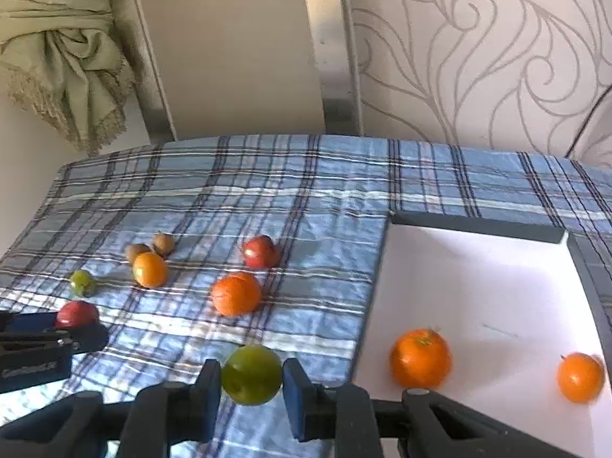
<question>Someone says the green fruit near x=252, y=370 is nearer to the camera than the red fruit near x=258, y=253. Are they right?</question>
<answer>yes</answer>
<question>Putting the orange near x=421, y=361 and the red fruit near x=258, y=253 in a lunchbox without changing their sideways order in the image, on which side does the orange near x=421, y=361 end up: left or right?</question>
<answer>right</answer>
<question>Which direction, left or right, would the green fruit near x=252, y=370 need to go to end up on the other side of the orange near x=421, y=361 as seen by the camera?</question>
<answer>right</answer>
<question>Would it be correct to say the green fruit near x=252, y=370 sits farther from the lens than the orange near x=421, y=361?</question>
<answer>no</answer>
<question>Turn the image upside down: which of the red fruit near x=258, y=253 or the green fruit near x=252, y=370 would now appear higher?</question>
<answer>the green fruit</answer>
